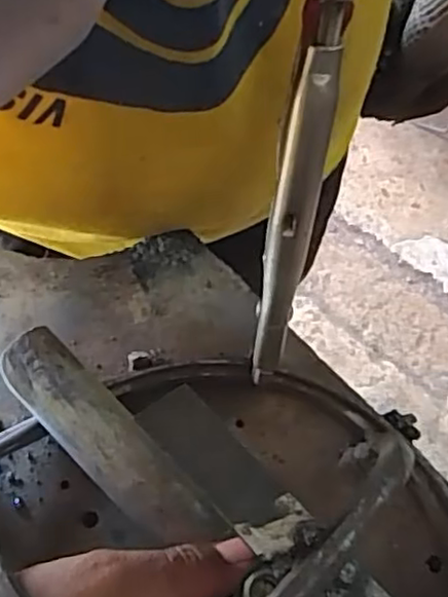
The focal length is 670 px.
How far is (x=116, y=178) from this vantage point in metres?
0.301

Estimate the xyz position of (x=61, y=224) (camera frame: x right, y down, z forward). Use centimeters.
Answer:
(-8.0, -3.6, 32.0)

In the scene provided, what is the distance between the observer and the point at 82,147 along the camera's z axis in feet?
0.919

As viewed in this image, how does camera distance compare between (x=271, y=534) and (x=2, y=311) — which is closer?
(x=271, y=534)

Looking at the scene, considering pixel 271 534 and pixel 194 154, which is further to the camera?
pixel 194 154

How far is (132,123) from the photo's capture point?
27.5cm

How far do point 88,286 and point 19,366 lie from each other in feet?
0.257

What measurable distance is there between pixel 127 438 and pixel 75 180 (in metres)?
0.116

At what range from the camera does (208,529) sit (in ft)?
0.902

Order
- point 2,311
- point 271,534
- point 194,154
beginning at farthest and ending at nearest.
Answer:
point 2,311 → point 194,154 → point 271,534

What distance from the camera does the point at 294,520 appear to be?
0.771ft

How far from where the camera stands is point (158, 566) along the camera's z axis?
23.2 centimetres

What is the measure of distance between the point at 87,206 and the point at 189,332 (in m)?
0.088

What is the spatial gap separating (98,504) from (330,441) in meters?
0.119

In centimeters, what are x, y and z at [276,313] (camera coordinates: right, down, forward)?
(2.0, 0.7, 28.8)

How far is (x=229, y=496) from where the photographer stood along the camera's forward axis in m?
0.231

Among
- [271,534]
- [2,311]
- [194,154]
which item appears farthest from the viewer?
[2,311]

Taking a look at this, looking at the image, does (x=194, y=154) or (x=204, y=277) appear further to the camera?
(x=204, y=277)

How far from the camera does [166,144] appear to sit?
288mm

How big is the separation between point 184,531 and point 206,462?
0.055 meters

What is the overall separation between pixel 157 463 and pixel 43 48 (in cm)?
17.2

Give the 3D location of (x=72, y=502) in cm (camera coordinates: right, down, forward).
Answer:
(-7.4, 10.0, 31.7)

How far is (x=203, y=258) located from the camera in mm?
372
